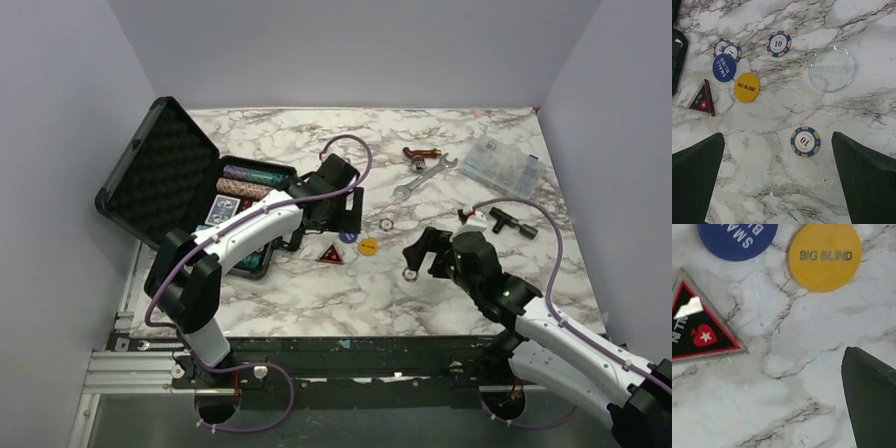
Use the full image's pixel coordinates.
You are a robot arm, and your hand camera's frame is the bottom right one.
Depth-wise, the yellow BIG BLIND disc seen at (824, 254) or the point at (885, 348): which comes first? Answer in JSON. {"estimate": "yellow BIG BLIND disc seen at (824, 254)"}
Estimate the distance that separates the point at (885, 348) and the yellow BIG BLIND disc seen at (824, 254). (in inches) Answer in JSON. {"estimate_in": 3.5}
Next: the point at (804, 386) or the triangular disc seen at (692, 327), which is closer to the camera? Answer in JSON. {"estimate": "triangular disc seen at (692, 327)"}
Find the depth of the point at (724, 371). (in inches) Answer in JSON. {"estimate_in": 10.5}
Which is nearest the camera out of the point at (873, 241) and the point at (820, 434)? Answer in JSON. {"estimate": "point at (873, 241)"}
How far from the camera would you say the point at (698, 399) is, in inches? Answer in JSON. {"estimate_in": 10.6}
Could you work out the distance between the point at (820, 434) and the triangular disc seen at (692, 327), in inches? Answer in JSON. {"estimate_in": 5.3}
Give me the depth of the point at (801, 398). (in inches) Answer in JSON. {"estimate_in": 11.4}
